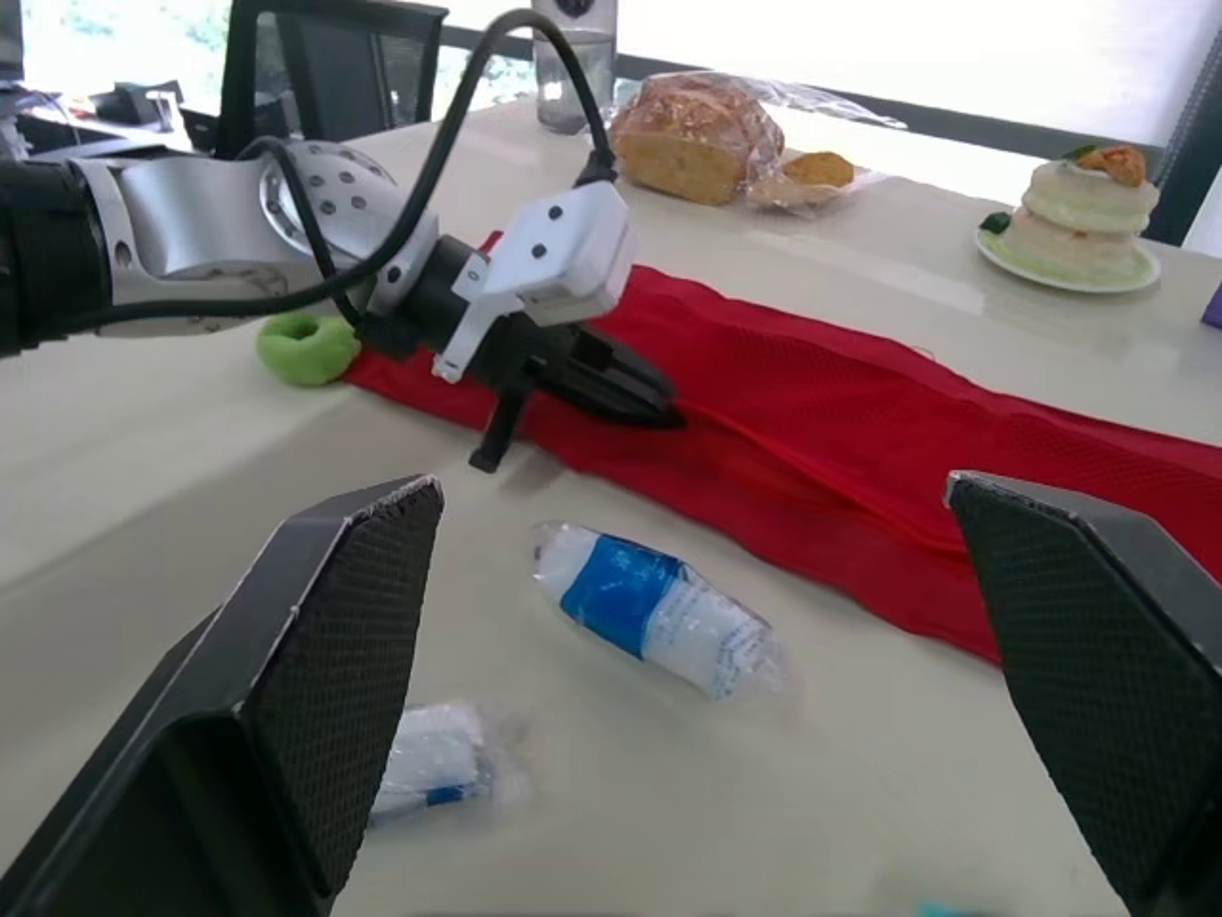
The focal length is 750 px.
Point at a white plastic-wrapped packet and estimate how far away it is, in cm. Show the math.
Pixel: (638, 597)
Endpoints: (536, 543), (783, 675)
Apparent size = sqrt((783 - 536)^2 + (675 - 543)^2) = 280 px
True size: about 10.5 cm
Depth = focal length * true size / apparent size = 750 * 10.5 / 280 = 28.1 cm
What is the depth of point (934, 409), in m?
0.372
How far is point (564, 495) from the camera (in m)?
0.336
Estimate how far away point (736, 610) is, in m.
0.257
